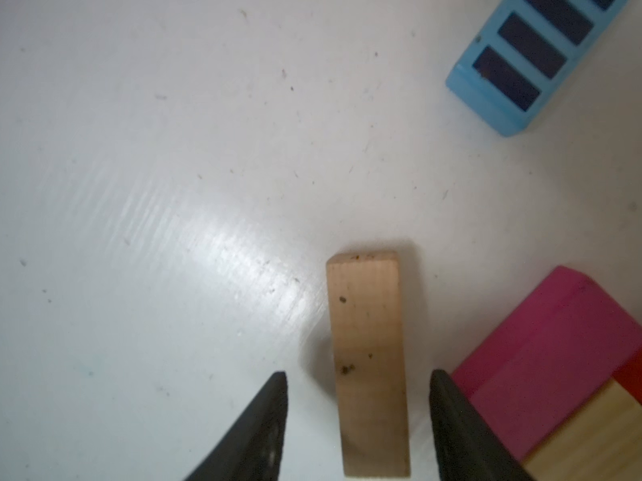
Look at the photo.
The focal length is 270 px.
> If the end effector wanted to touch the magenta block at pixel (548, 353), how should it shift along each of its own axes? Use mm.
Right: 66 millimetres, up: 14 millimetres, forward: 3 millimetres.
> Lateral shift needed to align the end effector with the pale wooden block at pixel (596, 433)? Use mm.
Right: 82 millimetres.
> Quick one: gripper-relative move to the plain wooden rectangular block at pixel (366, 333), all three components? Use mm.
Right: 4 millimetres, up: 19 millimetres, forward: 6 millimetres.
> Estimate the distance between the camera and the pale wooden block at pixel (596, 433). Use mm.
91 millimetres.
